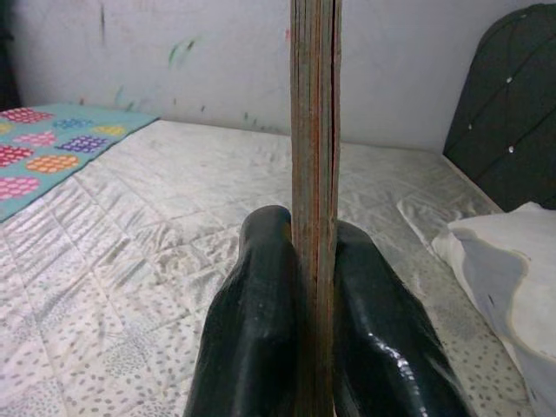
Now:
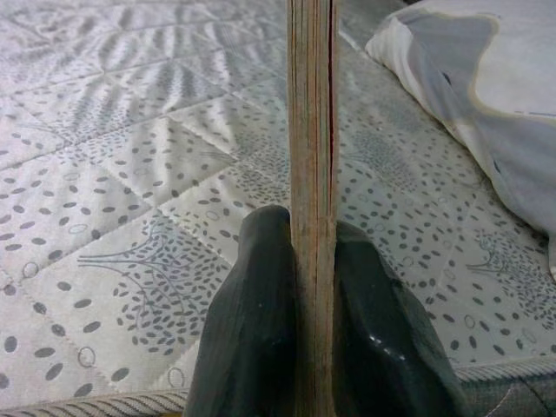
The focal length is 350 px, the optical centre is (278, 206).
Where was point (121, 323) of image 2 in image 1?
out of view
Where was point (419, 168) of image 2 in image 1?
[466, 382]
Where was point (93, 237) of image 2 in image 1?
out of view
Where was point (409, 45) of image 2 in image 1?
[463, 259]
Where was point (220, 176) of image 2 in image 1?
hidden
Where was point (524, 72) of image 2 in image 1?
[546, 318]
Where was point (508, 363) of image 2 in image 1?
out of view
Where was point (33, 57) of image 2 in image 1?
[203, 279]
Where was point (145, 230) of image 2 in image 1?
out of view
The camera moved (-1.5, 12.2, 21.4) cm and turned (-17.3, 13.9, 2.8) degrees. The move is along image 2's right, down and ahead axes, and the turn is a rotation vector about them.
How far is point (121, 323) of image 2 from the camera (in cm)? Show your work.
Same point in image 1: out of view, so can't triangulate
Estimated depth: about 20.2 cm
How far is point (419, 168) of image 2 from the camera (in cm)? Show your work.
Same point in image 1: (466, 382)
Lens distortion: small
Without the rotation = (466, 382) rotated by (17.3, -13.9, -2.8) degrees = (361, 249)
Parallax in y = 249 - 168 = 81 px
Pixels from centre = 249 - 206 = 43 px
Depth = (focal length * move down - pixels from centre * move ahead) / parallax = (350 * 12.2 - 43 * 21.4) / 81 = (4270 - 920.2) / 81 = 3349.8 / 81 = 41.4 cm
